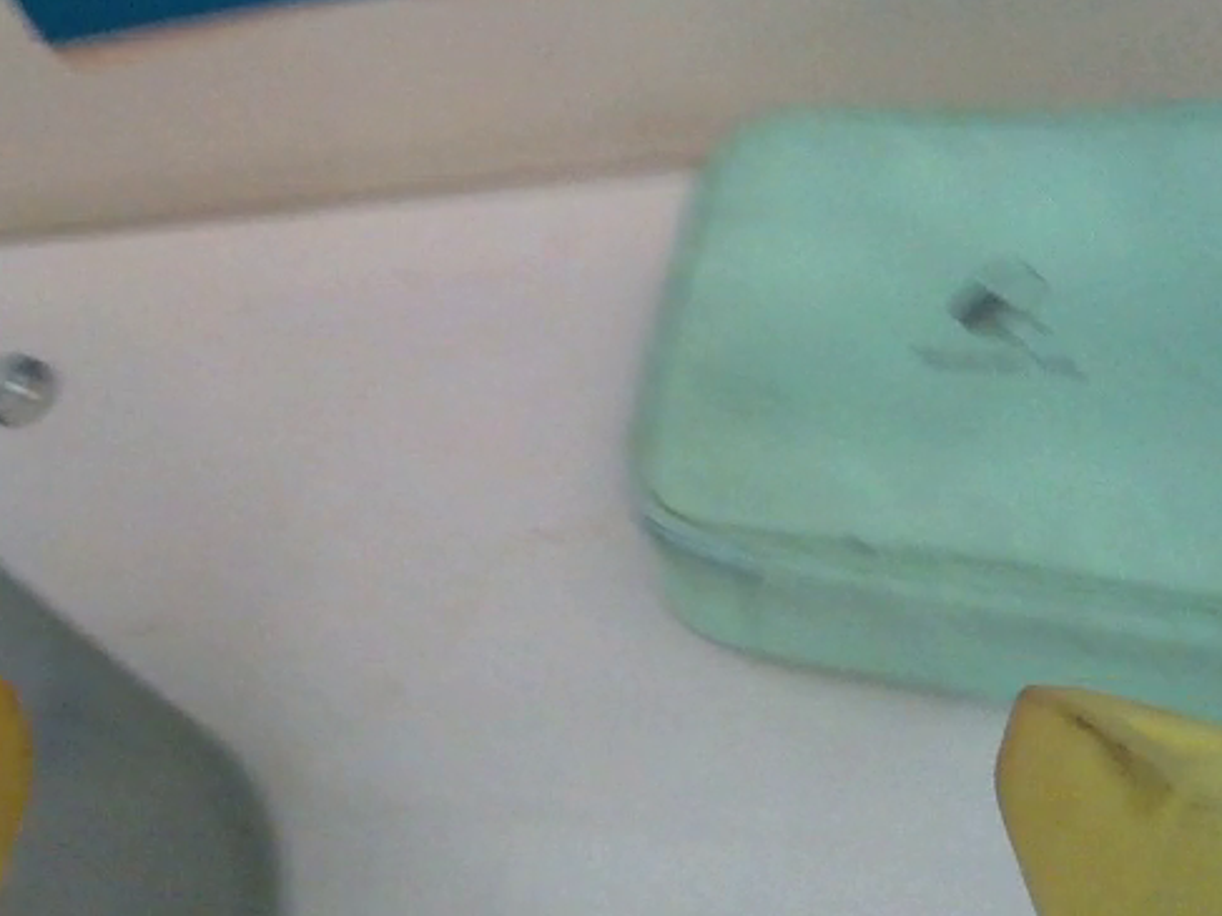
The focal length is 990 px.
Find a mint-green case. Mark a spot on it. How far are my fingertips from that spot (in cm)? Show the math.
Where the fingertips would meet: pixel (513, 731), depth ~ 9.4 cm
Mint-green case: pixel (982, 405), depth ~ 34.6 cm
Ahead = object depth - fingertip depth = 34.6 - 9.4 = 25.2 cm
Right of the fingertips ~ 16.9 cm
Down from the fingertips ~ -2.4 cm
Total distance = sqrt(ahead**2 + right**2 + down**2) = sqrt(25.2**2 + 16.9**2 + (-2.4)**2) = 30.4 cm
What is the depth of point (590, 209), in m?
0.579
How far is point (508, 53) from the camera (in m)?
0.564
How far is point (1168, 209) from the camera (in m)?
0.369
